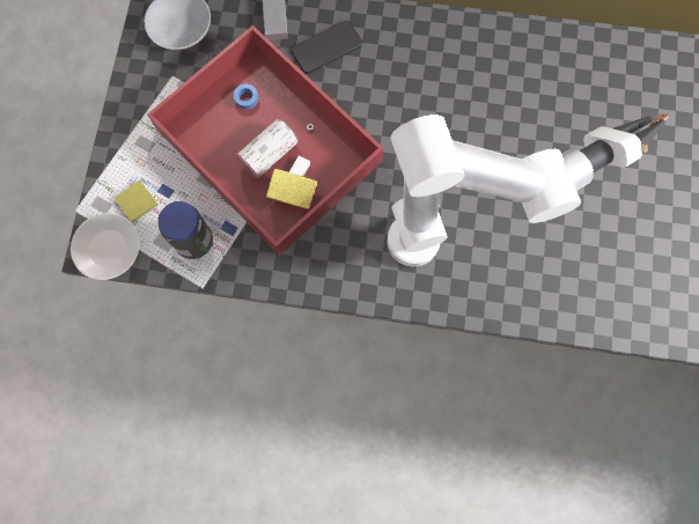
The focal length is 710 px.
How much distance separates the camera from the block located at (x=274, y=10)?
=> 5.2 ft
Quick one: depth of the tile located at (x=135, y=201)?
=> 4.9 ft
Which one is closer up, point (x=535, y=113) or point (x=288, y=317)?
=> point (x=535, y=113)
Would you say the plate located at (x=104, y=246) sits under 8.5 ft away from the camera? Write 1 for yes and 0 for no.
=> 1
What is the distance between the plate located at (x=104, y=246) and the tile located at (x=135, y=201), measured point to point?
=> 0.4 ft
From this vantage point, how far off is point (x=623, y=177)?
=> 5.0 ft
